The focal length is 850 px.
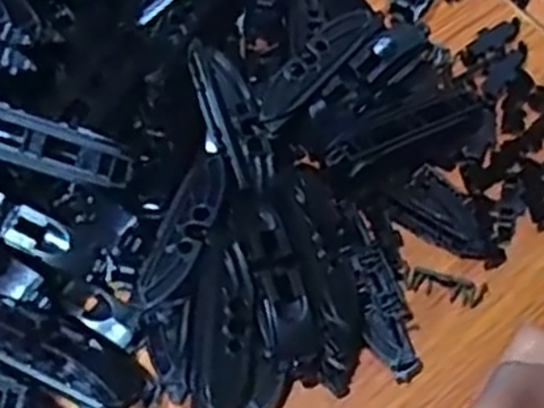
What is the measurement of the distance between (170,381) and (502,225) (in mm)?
157

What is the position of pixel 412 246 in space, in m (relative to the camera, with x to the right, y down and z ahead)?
(0.062, 0.019, 0.367)

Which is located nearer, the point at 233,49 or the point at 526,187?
the point at 526,187

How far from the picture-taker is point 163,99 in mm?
377

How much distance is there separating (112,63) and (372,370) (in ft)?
0.554

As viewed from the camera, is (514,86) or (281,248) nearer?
(281,248)

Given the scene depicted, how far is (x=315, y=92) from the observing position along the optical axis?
382 mm

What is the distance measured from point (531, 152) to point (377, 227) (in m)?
0.082

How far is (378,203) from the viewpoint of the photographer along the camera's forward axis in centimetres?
36.9

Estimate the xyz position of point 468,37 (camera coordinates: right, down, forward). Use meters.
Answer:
(0.097, -0.082, 0.420)

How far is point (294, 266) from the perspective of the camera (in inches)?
13.31

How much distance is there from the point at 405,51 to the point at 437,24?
5.8cm

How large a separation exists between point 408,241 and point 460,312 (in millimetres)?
40

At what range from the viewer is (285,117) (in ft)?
1.232

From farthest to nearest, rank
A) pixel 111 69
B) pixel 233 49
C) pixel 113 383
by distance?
pixel 233 49 > pixel 111 69 > pixel 113 383

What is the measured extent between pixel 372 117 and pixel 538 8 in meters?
0.127

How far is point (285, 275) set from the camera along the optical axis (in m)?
0.332

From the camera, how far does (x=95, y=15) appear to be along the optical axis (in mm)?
392

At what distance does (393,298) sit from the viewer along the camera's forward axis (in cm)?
33.6

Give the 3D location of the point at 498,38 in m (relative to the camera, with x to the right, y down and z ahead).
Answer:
(0.110, -0.080, 0.413)

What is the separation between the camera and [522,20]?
432 millimetres

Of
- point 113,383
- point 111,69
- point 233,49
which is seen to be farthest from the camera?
point 233,49
